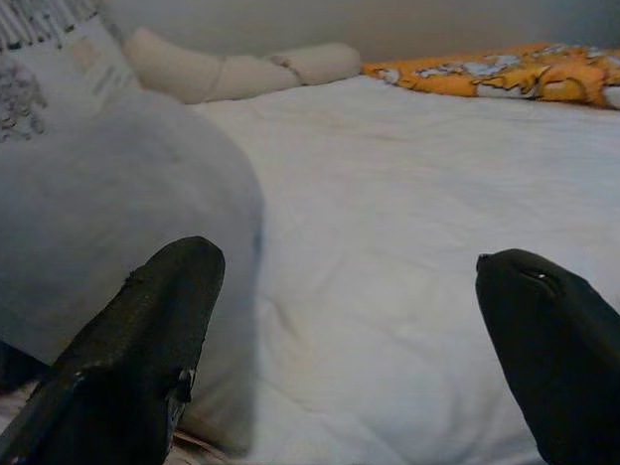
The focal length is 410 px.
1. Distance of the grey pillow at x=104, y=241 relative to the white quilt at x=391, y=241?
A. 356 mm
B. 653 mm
A
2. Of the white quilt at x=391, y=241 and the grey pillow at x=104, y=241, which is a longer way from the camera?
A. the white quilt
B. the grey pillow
A
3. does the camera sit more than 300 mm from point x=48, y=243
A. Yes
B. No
B
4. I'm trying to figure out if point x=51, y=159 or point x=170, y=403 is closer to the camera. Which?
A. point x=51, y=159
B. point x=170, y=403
B
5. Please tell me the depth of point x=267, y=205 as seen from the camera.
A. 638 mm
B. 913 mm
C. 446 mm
A
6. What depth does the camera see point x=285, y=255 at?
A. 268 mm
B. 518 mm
B
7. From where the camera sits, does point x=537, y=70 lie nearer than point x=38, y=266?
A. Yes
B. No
B
